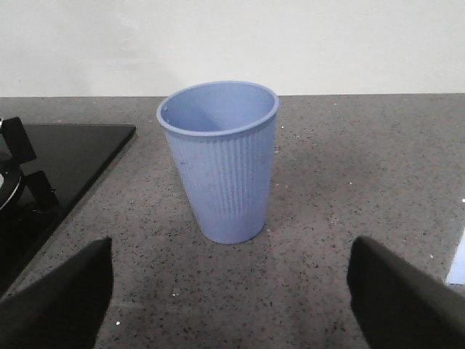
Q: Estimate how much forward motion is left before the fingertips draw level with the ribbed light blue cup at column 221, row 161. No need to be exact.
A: 10 centimetres
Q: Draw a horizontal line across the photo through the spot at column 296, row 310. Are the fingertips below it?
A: no
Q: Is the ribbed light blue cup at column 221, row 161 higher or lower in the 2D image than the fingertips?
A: higher
